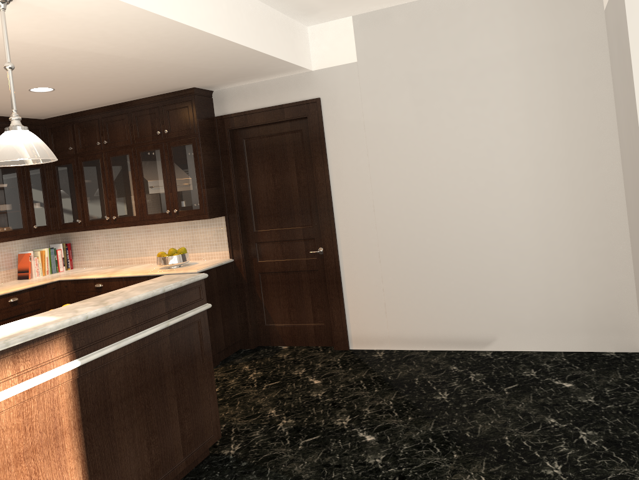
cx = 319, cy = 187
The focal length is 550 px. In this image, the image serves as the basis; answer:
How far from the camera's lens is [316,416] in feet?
12.1

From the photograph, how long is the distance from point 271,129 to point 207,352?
102 inches

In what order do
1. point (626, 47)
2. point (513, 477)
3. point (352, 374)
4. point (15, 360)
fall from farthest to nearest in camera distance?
point (352, 374) > point (626, 47) > point (513, 477) > point (15, 360)

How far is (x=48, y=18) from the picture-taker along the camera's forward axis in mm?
2937

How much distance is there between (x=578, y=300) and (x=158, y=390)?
3.22 metres

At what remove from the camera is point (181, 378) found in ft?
10.1

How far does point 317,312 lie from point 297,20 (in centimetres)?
271

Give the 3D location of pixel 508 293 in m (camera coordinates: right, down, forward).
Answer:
(1.55, 0.86, 4.52)

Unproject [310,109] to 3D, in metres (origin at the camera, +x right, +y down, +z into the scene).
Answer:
(-0.08, -0.73, 5.10)

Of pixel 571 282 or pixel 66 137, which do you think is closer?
pixel 571 282

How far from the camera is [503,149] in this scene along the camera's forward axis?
14.7ft

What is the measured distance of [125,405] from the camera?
2.66 metres

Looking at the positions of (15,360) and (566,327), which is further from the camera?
(566,327)

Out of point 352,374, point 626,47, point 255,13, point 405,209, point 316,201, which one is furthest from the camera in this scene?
point 316,201

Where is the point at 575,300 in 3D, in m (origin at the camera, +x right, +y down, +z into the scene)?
(2.01, 0.88, 4.33)

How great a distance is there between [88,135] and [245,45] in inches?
105

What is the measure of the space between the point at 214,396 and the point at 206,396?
0.07m

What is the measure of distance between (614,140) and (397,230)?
72.7 inches

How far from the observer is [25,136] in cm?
252

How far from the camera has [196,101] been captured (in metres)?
5.25

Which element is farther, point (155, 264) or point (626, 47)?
point (155, 264)

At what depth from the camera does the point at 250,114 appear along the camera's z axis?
5.35 m

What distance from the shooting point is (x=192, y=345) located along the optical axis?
3185 mm
